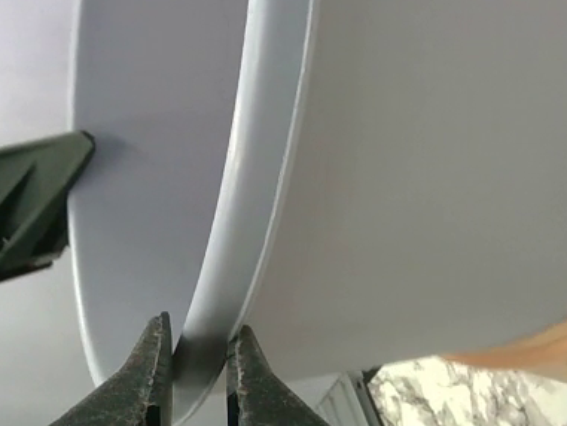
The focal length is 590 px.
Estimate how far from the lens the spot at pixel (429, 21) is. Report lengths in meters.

~0.143 m

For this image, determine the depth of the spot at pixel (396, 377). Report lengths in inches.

~27.3 in

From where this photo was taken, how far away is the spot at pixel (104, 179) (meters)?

~0.295 m

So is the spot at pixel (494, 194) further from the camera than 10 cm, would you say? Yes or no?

Yes

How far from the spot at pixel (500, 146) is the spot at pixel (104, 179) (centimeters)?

~19.9 cm

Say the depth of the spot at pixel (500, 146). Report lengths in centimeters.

~16.6 cm

